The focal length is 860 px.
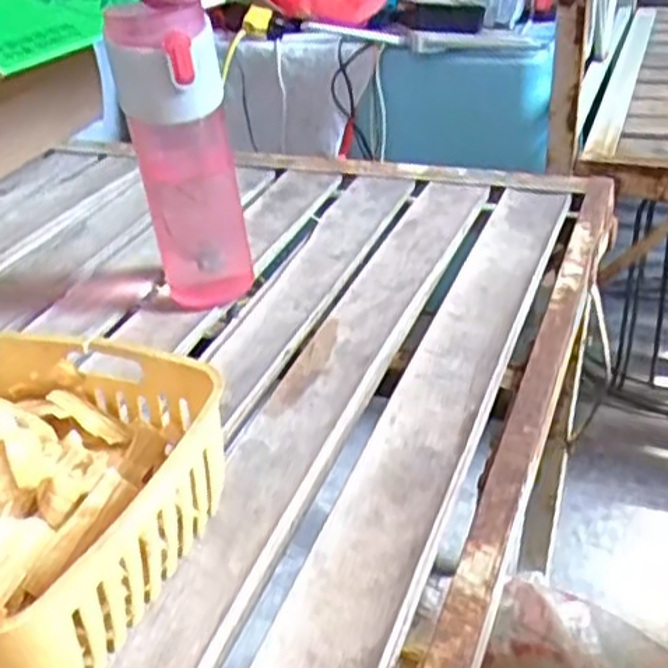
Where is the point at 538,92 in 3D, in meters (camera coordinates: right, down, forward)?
(0.258, -0.304, 1.084)

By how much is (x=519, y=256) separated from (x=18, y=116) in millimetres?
539

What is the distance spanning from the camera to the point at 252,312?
0.64 m

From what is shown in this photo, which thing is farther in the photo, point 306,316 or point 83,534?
point 306,316

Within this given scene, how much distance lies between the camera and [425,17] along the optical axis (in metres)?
1.20

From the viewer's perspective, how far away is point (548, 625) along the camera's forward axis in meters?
0.69

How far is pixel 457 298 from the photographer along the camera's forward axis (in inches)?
24.95

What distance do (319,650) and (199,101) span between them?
0.35 m

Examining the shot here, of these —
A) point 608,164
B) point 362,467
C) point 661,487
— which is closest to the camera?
point 362,467

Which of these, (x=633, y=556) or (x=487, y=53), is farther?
(x=487, y=53)

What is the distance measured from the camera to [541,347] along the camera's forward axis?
0.59 m

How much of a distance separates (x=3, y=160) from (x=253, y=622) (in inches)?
21.48

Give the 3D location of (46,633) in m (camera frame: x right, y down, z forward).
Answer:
(-0.113, 0.118, 0.340)

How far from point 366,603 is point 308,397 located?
0.16 meters

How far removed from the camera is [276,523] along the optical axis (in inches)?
18.09

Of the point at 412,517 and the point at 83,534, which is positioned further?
the point at 412,517

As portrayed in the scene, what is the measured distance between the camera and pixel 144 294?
673mm

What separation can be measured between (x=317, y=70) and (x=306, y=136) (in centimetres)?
10.6

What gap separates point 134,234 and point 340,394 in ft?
1.00

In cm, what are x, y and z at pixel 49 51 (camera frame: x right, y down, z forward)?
(-22.8, -22.7, 67.6)

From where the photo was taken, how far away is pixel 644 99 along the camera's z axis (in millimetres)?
1093

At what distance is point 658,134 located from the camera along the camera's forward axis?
100.7cm

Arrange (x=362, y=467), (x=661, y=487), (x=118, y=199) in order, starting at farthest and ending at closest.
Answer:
(x=661, y=487) → (x=118, y=199) → (x=362, y=467)
